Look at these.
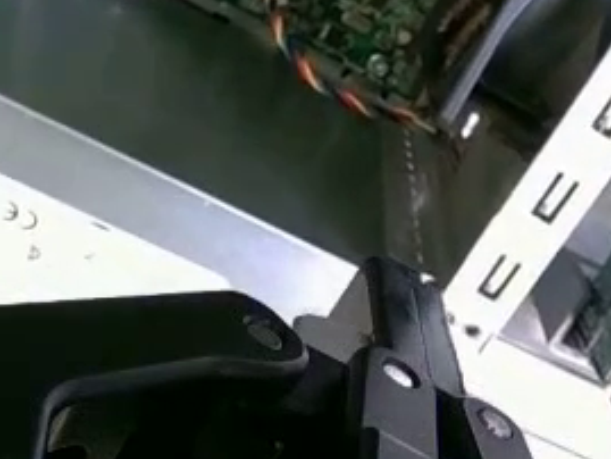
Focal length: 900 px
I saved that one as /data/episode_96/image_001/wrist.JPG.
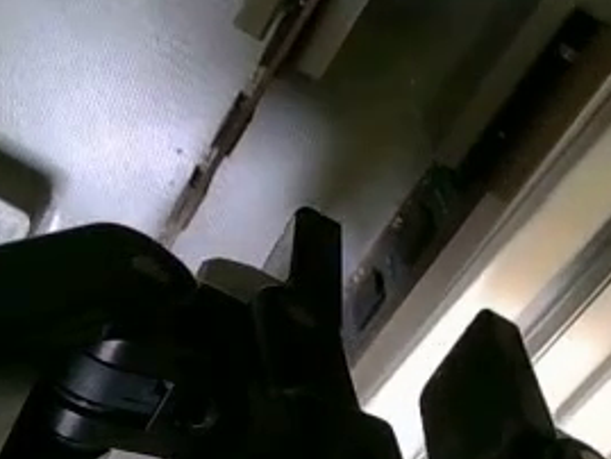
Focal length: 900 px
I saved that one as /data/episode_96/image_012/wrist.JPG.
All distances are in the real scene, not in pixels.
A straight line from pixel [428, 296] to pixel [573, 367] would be 1.7 inches long.
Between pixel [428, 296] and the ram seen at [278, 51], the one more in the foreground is the ram seen at [278, 51].
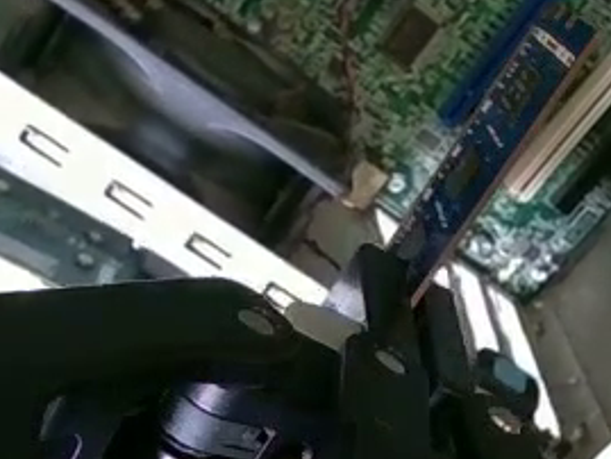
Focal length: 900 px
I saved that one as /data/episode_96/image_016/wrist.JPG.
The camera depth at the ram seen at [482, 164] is 6.1 inches.
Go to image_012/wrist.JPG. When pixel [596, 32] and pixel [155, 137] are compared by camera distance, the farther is pixel [155, 137].
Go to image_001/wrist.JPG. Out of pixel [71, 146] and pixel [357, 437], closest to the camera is pixel [357, 437].
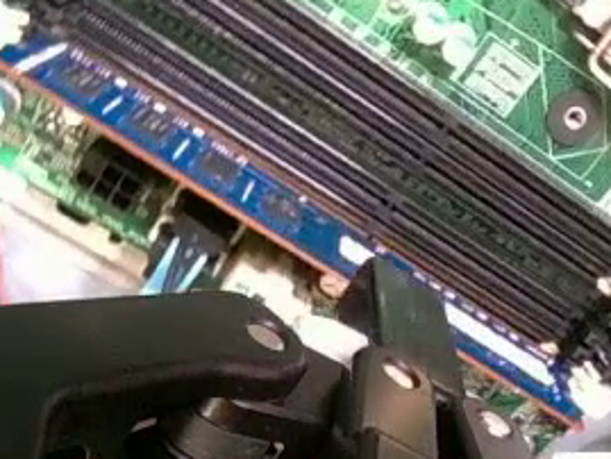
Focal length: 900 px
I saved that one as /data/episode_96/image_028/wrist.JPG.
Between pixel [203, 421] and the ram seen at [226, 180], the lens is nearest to pixel [203, 421].
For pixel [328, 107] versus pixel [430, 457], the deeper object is pixel [328, 107].
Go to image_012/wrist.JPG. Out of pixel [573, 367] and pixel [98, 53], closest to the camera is pixel [98, 53].
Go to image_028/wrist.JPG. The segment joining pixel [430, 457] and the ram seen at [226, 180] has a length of 3.4 inches.
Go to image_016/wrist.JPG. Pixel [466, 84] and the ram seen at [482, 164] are 8.4 inches apart.
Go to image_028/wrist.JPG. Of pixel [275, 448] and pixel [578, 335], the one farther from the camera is pixel [578, 335].
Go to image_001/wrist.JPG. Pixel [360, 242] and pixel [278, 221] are 0.9 inches apart.
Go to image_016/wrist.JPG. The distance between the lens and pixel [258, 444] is 4.2 inches.
